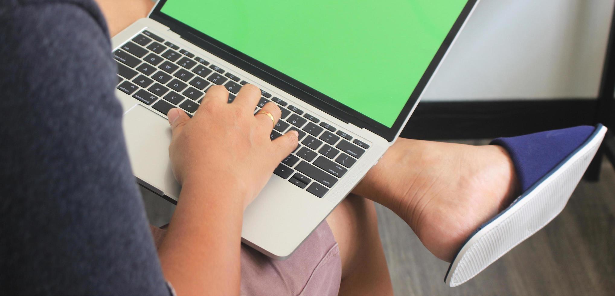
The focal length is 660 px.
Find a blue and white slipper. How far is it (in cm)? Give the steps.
Position in the image: (537, 198)
Edges: (454, 285), (599, 124)
Size in pixels = √((599 - 454)² + (285 - 124)²) = 217 px
Physical size ≈ 22.9 cm
Distance from the camera = focal length × physical size / size in pixels = 660 × 22.9 / 217 = 69.6 cm
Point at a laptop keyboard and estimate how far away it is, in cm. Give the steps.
Position in the image: (189, 87)
Edges: (119, 48), (351, 167)
Size in pixels = √((351 - 119)² + (167 - 48)²) = 261 px
Physical size ≈ 26.4 cm
Distance from the camera = focal length × physical size / size in pixels = 660 × 26.4 / 261 = 66.8 cm
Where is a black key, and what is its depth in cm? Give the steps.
Position in the image: (316, 174)
Edges: (297, 164), (335, 183)
Size in pixels = √((335 - 297)² + (183 - 164)²) = 42 px
Physical size ≈ 4.0 cm
Distance from the camera = focal length × physical size / size in pixels = 660 × 4.0 / 42 = 62.9 cm
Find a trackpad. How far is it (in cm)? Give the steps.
Position in the image: (150, 149)
Edges: (135, 106), (166, 194)
Size in pixels = √((166 - 135)² + (194 - 106)²) = 93 px
Physical size ≈ 8.7 cm
Distance from the camera = focal length × physical size / size in pixels = 660 × 8.7 / 93 = 61.7 cm
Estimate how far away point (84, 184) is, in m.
0.356
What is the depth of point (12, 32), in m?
0.339
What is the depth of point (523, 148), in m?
0.730
